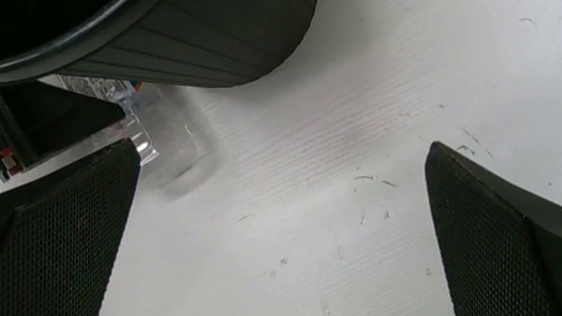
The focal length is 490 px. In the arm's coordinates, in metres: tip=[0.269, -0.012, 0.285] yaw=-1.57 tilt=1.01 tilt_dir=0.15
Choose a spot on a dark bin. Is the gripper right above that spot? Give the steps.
Dark bin: at (8, 5)
Going straight down, the gripper lands at: (368, 153)
Gap right in the image ≈ -0.220 m
Gap up in the image ≈ 0.095 m
Image right, in the arm's axes = (cos(yaw), sin(yaw)) = (cos(-1.57), sin(-1.57)) = (0.001, -1.000)
Image up, in the arm's axes = (-sin(yaw), cos(yaw)) = (1.000, 0.001)
Move = gap right * image right + gap up * image up = -0.220 * (0.001, -1.000) + 0.095 * (1.000, 0.001) = (0.095, 0.220) m
Target = tip + move = (0.269, -0.012) + (0.095, 0.220) = (0.364, 0.208) m
Distance to move = sqrt(0.095^2 + 0.220^2) = 0.240 m
Lined up (within 0.02 m)? 0.240 >= 0.02, so no
